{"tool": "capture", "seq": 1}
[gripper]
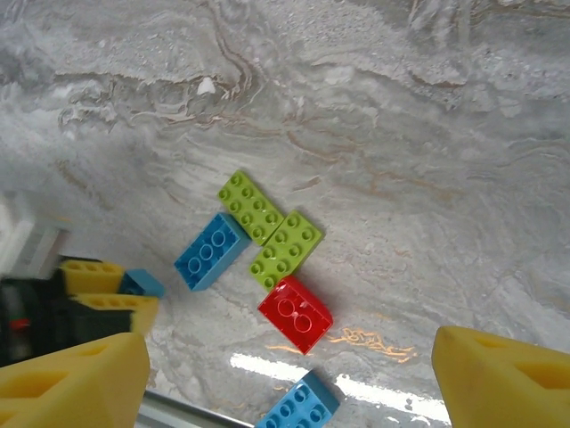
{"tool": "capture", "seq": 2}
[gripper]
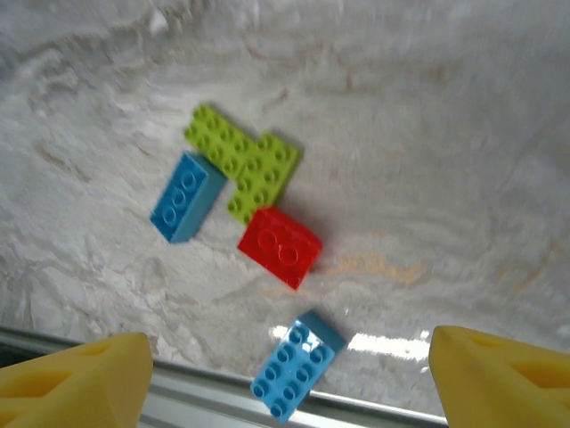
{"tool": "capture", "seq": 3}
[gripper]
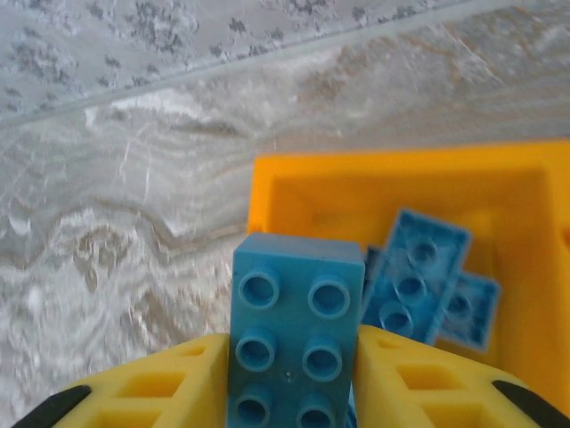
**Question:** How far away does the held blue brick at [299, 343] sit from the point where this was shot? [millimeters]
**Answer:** 86 millimetres.

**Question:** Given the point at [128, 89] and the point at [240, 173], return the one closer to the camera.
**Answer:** The point at [240, 173].

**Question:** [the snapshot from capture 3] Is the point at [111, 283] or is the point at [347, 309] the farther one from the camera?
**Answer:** The point at [111, 283].

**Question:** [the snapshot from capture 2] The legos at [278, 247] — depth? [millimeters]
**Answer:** 214 millimetres.

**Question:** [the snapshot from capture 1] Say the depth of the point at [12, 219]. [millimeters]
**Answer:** 181 millimetres.

